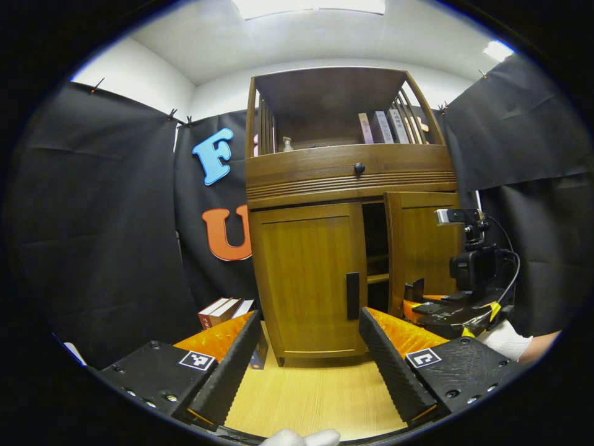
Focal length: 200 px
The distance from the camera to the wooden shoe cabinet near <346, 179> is 43.2 centimeters.
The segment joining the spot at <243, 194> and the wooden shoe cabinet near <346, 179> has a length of 62.7 centimeters.
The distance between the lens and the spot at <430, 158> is 39.8 centimeters.
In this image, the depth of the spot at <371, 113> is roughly 66.1 centimeters.
